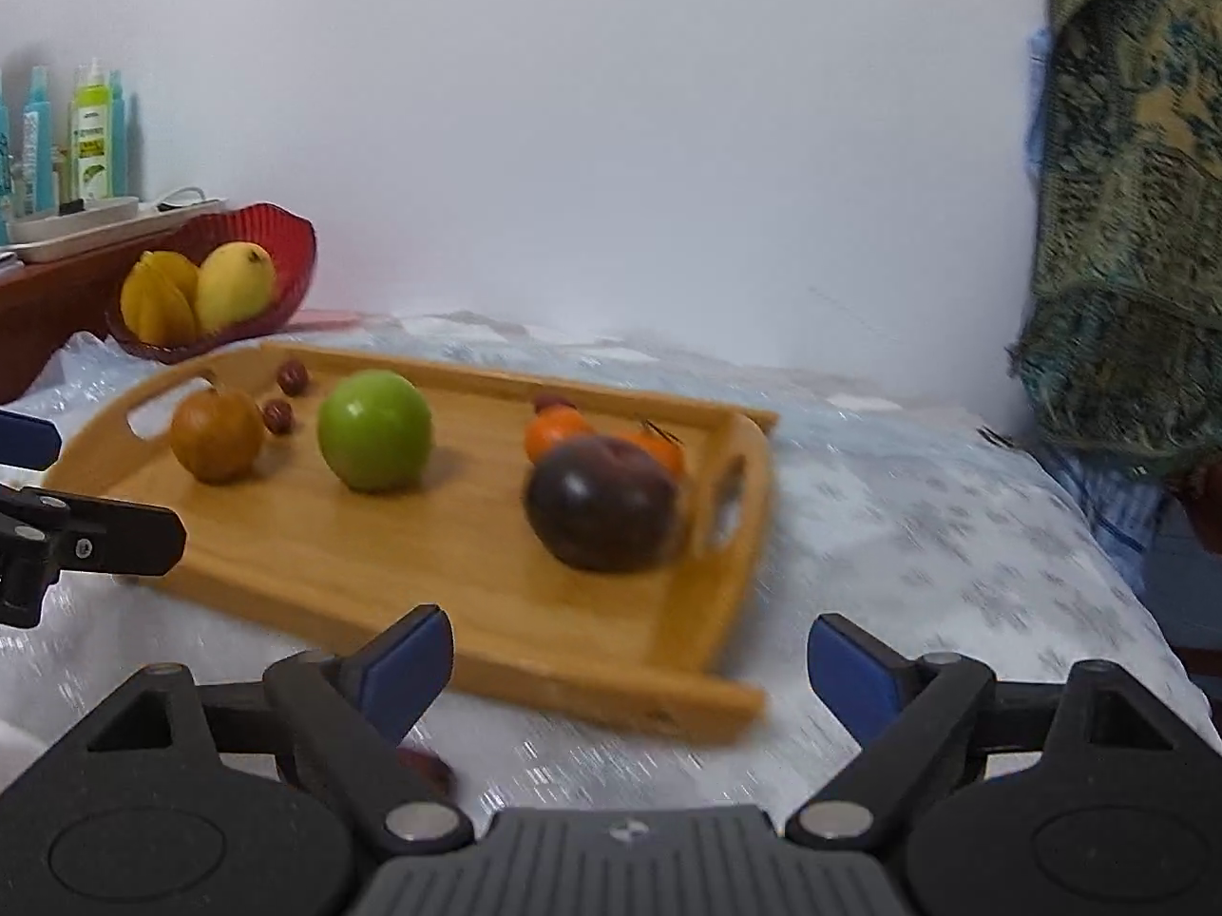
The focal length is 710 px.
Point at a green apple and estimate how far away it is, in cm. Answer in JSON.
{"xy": [375, 431], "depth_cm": 31.5}
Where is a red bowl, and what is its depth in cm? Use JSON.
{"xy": [290, 241], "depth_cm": 61.4}
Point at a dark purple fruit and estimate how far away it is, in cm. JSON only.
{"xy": [603, 512], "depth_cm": 27.9}
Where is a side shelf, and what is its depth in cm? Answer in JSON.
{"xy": [79, 292], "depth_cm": 52.0}
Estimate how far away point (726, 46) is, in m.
0.604
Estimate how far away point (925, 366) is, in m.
0.692
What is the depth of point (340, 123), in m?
0.699
